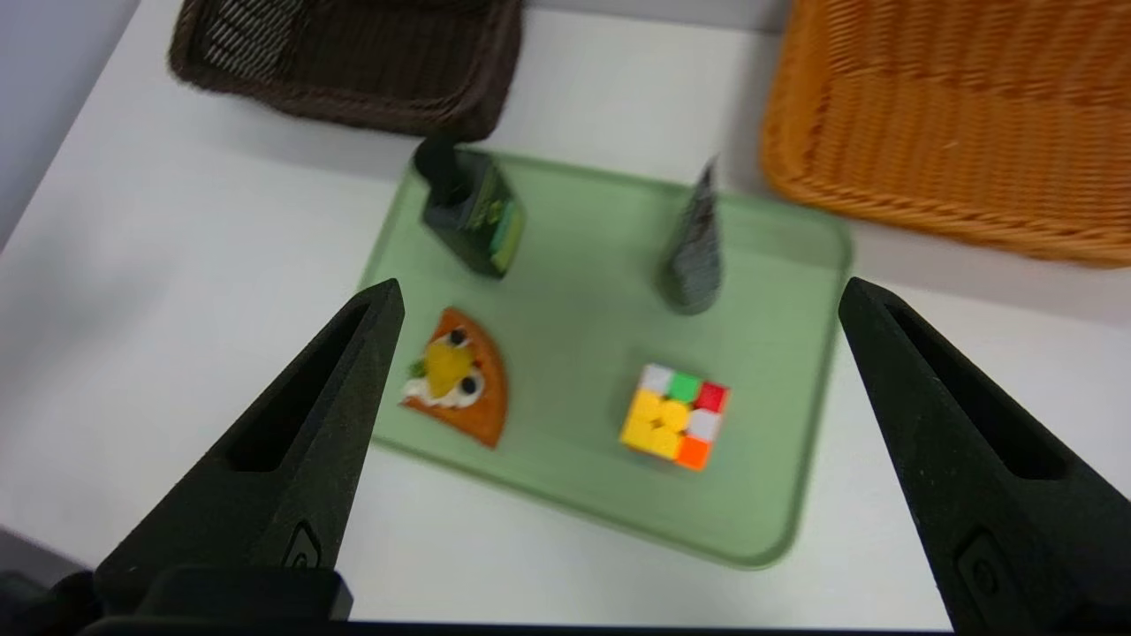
If you tore the picture into two strips with a vertical tear separating the dark pump bottle at column 473, row 213 from the cube at column 677, row 409, which strip would the cube at column 677, row 409 be on, the left or right strip?
a) left
b) right
b)
Reading across the image the way English is read, which one comes later, the dark pump bottle at column 473, row 213 or the cube at column 677, row 409?
a) the cube
b) the dark pump bottle
a)
